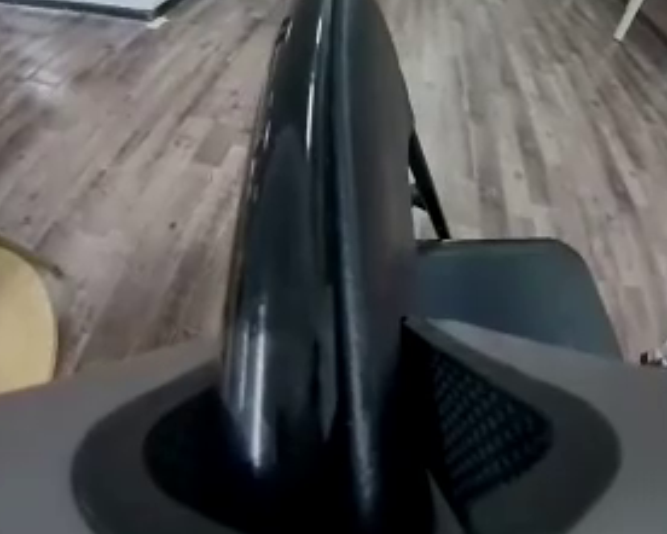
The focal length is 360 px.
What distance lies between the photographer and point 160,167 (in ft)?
3.31

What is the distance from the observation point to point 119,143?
1.03 meters

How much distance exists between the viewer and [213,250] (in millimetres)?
925

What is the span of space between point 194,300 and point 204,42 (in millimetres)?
1149

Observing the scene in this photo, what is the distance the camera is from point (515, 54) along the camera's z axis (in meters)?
1.59

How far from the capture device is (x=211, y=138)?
108.1 cm

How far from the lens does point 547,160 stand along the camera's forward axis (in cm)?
122.1

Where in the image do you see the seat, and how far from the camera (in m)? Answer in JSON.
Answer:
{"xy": [528, 279], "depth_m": 0.523}

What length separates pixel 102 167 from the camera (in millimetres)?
982

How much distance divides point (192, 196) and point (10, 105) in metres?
0.91

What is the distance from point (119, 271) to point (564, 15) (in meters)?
3.22

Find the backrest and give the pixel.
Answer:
(325, 194)

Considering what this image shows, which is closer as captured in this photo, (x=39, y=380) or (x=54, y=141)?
(x=39, y=380)

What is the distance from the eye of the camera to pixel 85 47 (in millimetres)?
1224

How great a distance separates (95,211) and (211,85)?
628mm

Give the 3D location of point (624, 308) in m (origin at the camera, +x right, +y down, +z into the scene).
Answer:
(0.874, 0.179, 0.972)

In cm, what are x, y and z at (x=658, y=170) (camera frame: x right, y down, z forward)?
(148.8, -33.5, 129.4)

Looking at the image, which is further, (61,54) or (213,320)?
(61,54)

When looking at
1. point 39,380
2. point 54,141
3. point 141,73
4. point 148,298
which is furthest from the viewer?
point 141,73
